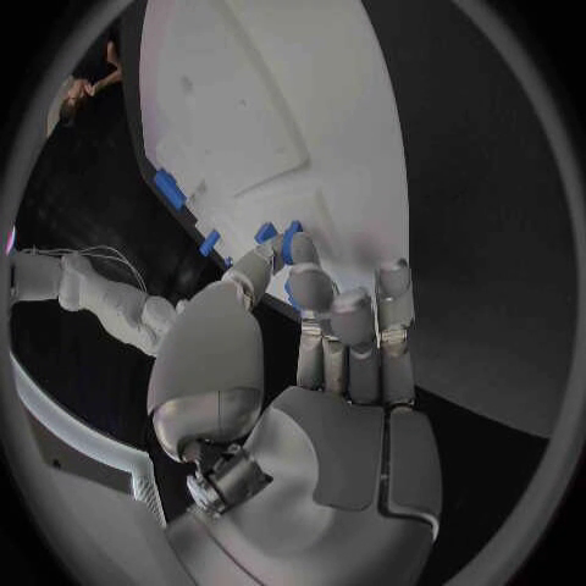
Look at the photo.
- nearer item, the spot at pixel [327, 191] vs the spot at pixel [368, 156]: The spot at pixel [368, 156]
- nearer item, the spot at pixel [363, 209] vs the spot at pixel [249, 236]: The spot at pixel [363, 209]
- nearer item, the spot at pixel [170, 150] vs the spot at pixel [343, 198]: The spot at pixel [343, 198]
- measured distance the spot at pixel [363, 209] to the spot at pixel [368, 156]: 3 centimeters
- estimated depth of the spot at pixel [327, 208]: 11 centimeters
- distance the spot at pixel [249, 236] to the spot at pixel [343, 198]: 15 centimeters
- Euclidean distance the spot at pixel [327, 191] to the spot at pixel [327, 208]: 1 centimeter
